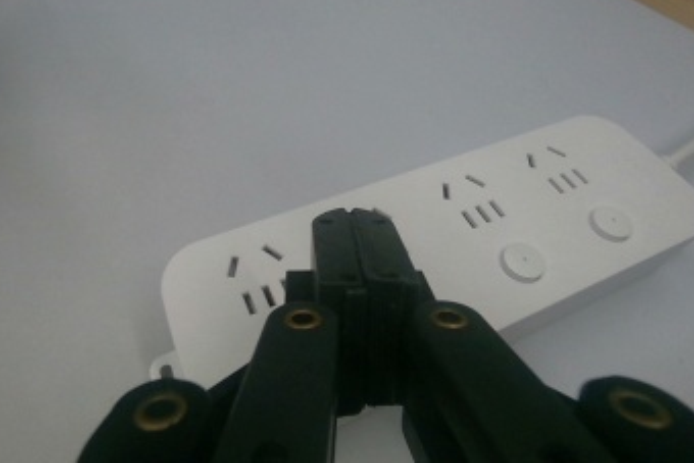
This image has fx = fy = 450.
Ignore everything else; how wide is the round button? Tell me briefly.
The round button: about 14 mm.
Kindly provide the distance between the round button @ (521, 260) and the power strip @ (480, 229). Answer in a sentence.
I'd say 17 mm.
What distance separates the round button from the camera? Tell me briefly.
Roughly 149 mm.
